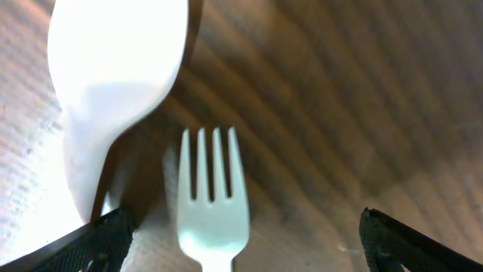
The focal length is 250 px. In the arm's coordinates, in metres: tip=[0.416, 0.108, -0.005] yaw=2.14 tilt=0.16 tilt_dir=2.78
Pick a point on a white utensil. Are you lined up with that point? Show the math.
White utensil: pixel (116, 42)
Going straight down, the gripper lands at: (241, 223)
Gap right in the image: about -0.036 m
Gap up in the image: about 0.066 m
Image right, in the arm's axes = (cos(yaw), sin(yaw)) = (cos(2.14), sin(2.14)) = (-0.539, 0.842)
Image up, in the arm's axes = (-sin(yaw), cos(yaw)) = (-0.842, -0.539)
Move = gap right * image right + gap up * image up = -0.036 * (-0.539, 0.842) + 0.066 * (-0.842, -0.539) = (-0.036, -0.066) m
New position = tip + move = (0.416, 0.108) + (-0.036, -0.066) = (0.380, 0.042) m
Length of the move = sqrt((-0.036)^2 + (-0.066)^2) = 0.075 m
Lined up (within 0.02 m)? 0.075 >= 0.02, so no
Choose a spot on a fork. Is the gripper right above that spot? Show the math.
Fork: pixel (213, 221)
Going straight down, the gripper lands at: (241, 223)
Gap right in the image: about -0.011 m
Gap up in the image: about 0.005 m
Image right, in the arm's axes = (cos(yaw), sin(yaw)) = (cos(2.14), sin(2.14)) = (-0.539, 0.842)
Image up, in the arm's axes = (-sin(yaw), cos(yaw)) = (-0.842, -0.539)
Move = gap right * image right + gap up * image up = -0.011 * (-0.539, 0.842) + 0.005 * (-0.842, -0.539) = (0.002, -0.012) m
New position = tip + move = (0.416, 0.108) + (0.002, -0.012) = (0.418, 0.096) m
Length of the move = sqrt(0.002^2 + (-0.012)^2) = 0.012 m
Lined up (within 0.02 m)? 0.012 < 0.02, so yes
